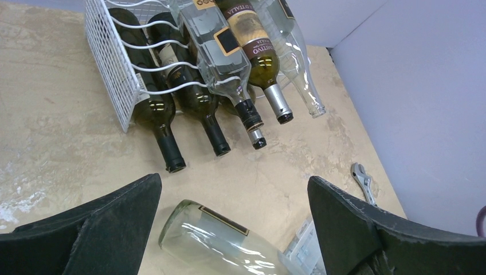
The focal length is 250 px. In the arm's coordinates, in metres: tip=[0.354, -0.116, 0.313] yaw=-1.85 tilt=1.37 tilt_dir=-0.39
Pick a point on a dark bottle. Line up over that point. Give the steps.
Dark bottle: at (198, 101)
Where the gripper would land: (145, 236)
Offset right in the image: about 0.037 m
Offset up in the image: about 0.220 m
Image right, in the arm's axes = (cos(yaw), sin(yaw)) = (cos(-1.85), sin(-1.85)) = (-0.276, -0.961)
Image up, in the arm's axes = (-sin(yaw), cos(yaw)) = (0.961, -0.276)
Move = offset right * image right + offset up * image up = 0.037 * (-0.276, -0.961) + 0.220 * (0.961, -0.276) = (0.201, -0.096) m
New position = tip + move = (0.354, -0.116) + (0.201, -0.096) = (0.555, -0.212) m
Distance to move = sqrt(0.201^2 + (-0.096)^2) = 0.223 m
Lined up to begin with (within 0.02 m)? 0.223 >= 0.02, so no
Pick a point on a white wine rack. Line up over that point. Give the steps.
White wine rack: at (106, 45)
Where the gripper would land: (145, 236)
Offset right in the image: about -0.118 m
Offset up in the image: about 0.239 m
Image right, in the arm's axes = (cos(yaw), sin(yaw)) = (cos(-1.85), sin(-1.85)) = (-0.276, -0.961)
Image up, in the arm's axes = (-sin(yaw), cos(yaw)) = (0.961, -0.276)
Move = offset right * image right + offset up * image up = -0.118 * (-0.276, -0.961) + 0.239 * (0.961, -0.276) = (0.262, 0.047) m
New position = tip + move = (0.354, -0.116) + (0.262, 0.047) = (0.616, -0.069) m
Distance to move = sqrt(0.262^2 + 0.047^2) = 0.266 m
Lined up to begin with (within 0.02 m)? 0.266 >= 0.02, so no
